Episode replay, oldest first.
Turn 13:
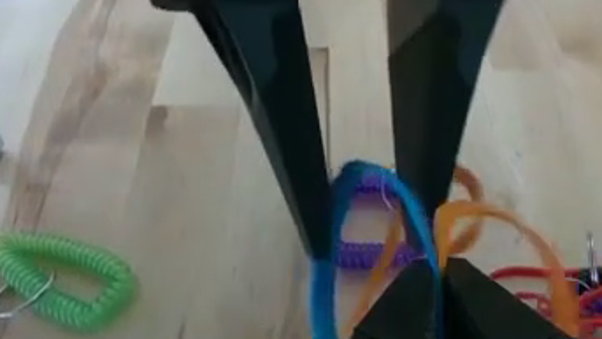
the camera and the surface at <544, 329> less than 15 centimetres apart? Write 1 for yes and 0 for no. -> 1
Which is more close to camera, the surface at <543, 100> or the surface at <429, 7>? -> It looks like the surface at <429, 7> is nearer.
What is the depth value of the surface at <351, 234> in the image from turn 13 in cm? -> 23.8 centimetres or so.
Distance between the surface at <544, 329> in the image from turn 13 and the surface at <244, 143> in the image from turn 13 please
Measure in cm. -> Around 21.4 centimetres, point to point.
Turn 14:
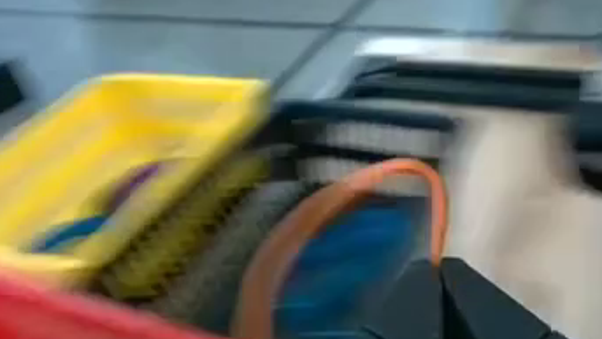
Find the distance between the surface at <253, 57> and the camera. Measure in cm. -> It's about 309.1 centimetres away.
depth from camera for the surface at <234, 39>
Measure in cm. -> Roughly 333.0 centimetres.
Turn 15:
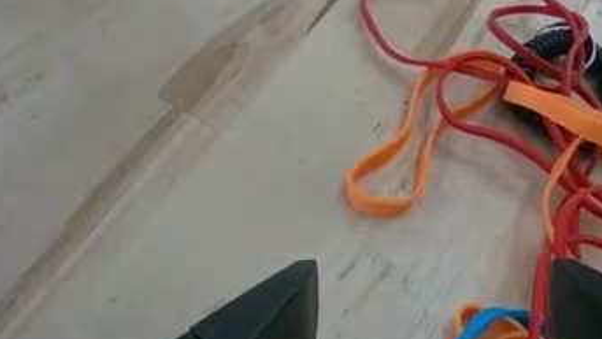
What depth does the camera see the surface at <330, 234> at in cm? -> I'd say 16.0 centimetres.
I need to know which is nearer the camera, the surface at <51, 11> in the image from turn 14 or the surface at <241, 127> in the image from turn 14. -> The surface at <241, 127> in the image from turn 14 is closest.
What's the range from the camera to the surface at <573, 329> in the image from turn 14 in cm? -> The depth is 37.2 centimetres.
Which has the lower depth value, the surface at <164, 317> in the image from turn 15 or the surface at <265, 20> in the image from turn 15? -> Should be the surface at <164, 317> in the image from turn 15.
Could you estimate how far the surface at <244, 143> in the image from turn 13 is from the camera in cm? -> About 27.5 centimetres.
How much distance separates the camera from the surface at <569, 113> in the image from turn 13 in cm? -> The camera is 27.4 centimetres from the surface at <569, 113> in the image from turn 13.
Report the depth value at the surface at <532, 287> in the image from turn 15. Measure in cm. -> Approximately 15.4 centimetres.
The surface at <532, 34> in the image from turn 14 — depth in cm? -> That's 271.4 centimetres.
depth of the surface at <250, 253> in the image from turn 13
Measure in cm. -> The surface at <250, 253> in the image from turn 13 sits about 23.6 centimetres away.
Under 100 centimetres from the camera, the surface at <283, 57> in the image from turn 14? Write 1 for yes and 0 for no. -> 0
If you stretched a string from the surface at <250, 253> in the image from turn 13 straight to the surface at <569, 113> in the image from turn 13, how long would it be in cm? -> My estimate is 17.3 centimetres.
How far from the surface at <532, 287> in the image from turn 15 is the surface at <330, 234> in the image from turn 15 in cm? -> My estimate is 6.0 centimetres.
